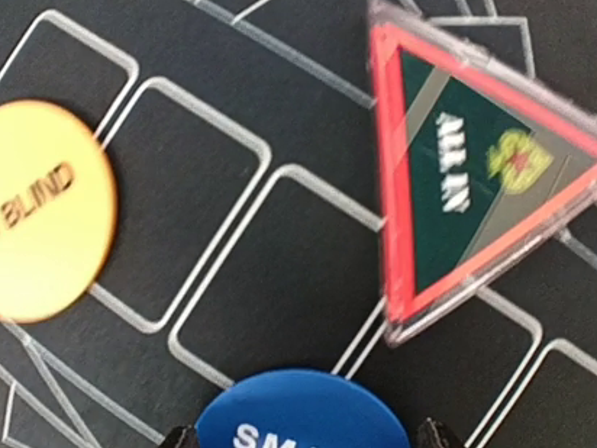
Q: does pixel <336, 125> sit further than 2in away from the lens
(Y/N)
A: Y
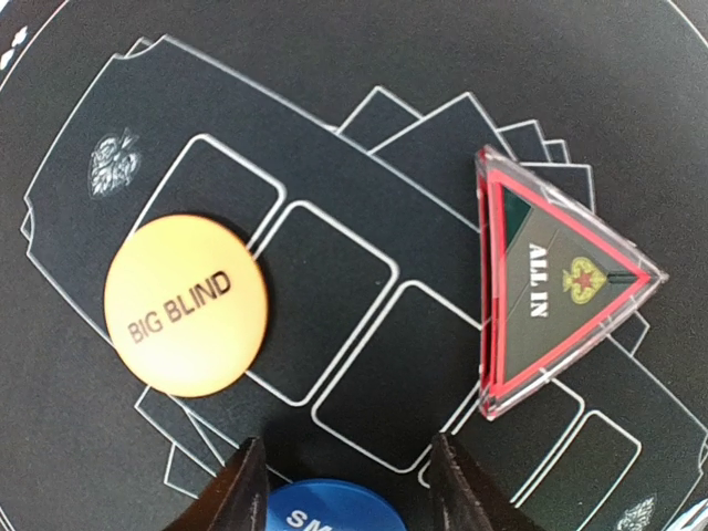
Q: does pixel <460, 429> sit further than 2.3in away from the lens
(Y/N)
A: Y
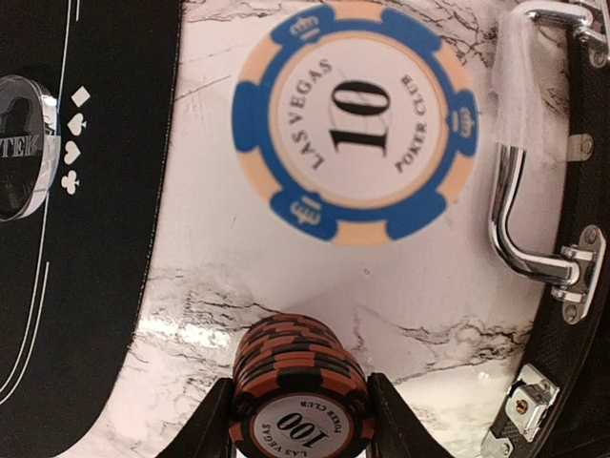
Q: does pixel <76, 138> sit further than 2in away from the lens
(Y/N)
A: Y
